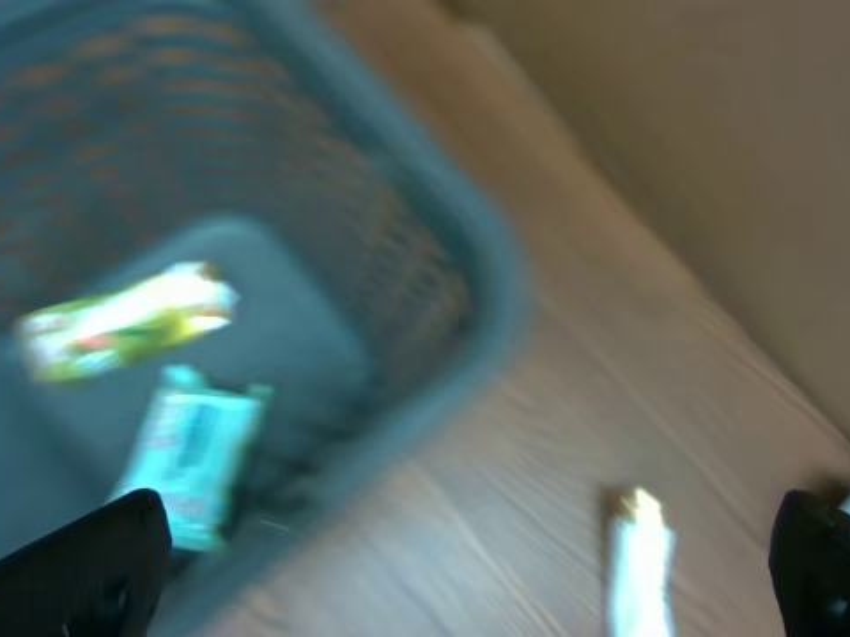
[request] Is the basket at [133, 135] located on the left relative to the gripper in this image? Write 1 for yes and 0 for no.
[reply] 1
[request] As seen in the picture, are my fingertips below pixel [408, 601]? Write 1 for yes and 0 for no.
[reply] 0.
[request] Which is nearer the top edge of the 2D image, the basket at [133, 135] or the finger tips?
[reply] The basket at [133, 135] is nearer the top of the 2D image than the finger tips.
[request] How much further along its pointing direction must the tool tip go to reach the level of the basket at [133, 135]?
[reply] I'd say 32.8 cm.
